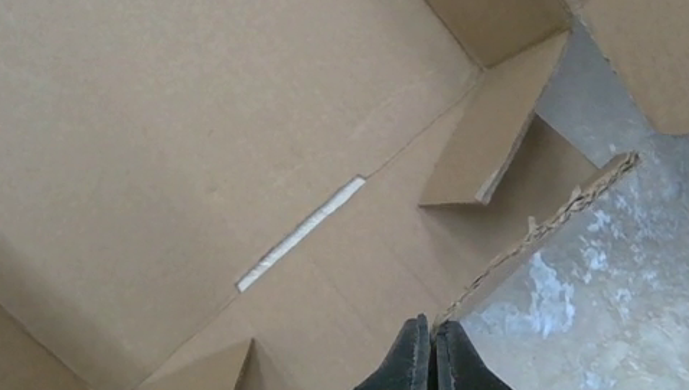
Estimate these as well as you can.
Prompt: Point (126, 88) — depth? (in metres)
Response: 0.236 metres

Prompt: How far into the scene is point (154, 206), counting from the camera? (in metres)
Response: 0.235 metres

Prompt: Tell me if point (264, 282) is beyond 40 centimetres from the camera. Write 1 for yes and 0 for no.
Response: 0

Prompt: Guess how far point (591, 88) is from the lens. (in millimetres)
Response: 225 millimetres

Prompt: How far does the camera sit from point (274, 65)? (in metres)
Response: 0.233 metres

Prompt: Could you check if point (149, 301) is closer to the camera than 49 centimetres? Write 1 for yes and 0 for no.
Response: 1

